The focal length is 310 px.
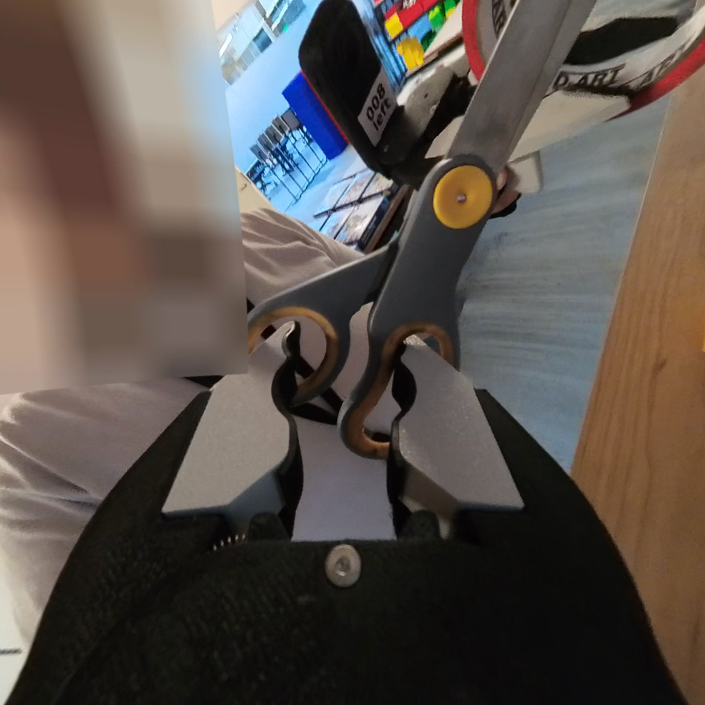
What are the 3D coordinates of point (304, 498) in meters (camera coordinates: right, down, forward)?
(-0.045, 0.135, 0.283)

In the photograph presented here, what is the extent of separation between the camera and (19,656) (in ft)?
6.906

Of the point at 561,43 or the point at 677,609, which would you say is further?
the point at 677,609

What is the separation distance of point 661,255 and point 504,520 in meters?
0.303

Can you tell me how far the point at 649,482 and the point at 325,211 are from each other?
7.181ft

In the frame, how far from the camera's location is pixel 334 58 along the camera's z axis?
0.193 metres

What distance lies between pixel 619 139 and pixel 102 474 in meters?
2.839

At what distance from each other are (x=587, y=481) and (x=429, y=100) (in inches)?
10.85

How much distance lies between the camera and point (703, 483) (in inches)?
6.72

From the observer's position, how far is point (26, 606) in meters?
0.214

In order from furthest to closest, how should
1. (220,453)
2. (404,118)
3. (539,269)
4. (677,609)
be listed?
(539,269) → (404,118) → (677,609) → (220,453)

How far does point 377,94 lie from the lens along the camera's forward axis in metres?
0.225

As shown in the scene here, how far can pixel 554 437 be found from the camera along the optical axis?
126.0cm

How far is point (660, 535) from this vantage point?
17.0 cm

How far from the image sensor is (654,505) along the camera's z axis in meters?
0.177

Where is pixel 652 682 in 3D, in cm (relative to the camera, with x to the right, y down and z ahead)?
(4.1, 4.5, 4.3)

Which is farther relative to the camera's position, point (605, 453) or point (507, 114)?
point (605, 453)

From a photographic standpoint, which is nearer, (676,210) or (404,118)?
(404,118)

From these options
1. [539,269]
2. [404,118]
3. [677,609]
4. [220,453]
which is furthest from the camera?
[539,269]

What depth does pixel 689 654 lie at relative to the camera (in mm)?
145

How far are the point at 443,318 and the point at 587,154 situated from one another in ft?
8.849

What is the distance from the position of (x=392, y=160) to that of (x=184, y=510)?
249mm

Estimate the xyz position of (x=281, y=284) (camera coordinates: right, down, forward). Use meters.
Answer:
(-0.077, -0.072, 0.328)
